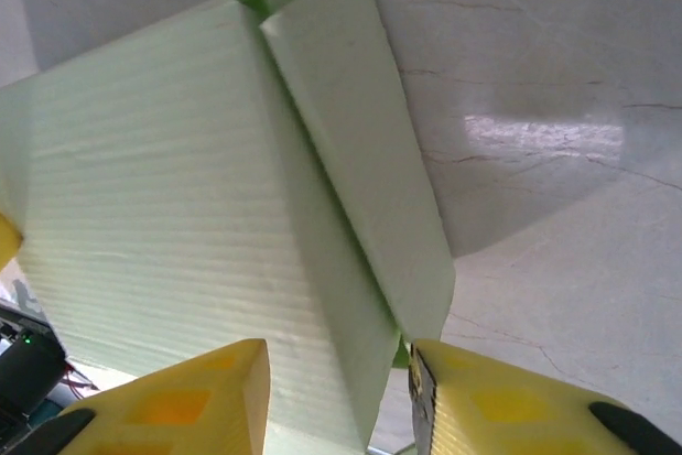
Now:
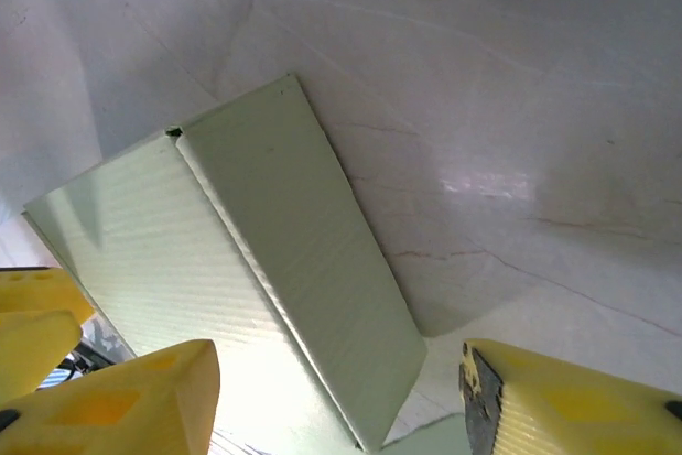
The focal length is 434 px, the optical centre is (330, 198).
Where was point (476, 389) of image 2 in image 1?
on the gripper
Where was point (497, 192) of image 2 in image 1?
[607, 77]
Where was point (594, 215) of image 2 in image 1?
out of view
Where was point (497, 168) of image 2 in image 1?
[616, 47]
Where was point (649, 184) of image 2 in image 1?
out of view
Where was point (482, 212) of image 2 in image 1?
[579, 102]
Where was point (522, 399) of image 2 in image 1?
on the gripper
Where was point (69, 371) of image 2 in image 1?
out of view
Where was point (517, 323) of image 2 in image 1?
[585, 224]
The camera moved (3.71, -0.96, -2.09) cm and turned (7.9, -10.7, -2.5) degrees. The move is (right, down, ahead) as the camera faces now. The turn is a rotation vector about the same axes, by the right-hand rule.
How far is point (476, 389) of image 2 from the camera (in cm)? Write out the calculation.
In image 1: it moves with the camera, so can't triangulate
Depth ≈ 8.4 cm
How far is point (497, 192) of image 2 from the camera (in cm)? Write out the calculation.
In image 1: (607, 77)
Lens distortion: small
Corrected for the turn = (607, 77) rotated by (-7.9, 10.7, 2.5) degrees = (732, 142)
Disparity in x = 732 - 497 = 235 px
Pixels from centre = 732 - 330 = 402 px
Depth = (focal length · move right - pixels from centre · move ahead) / disparity = (434 · 3.71 - 402 · (-2.09)) / 235 = (1610.14 - (-840.18)) / 235 = 2450.32 / 235 = 10.4 cm
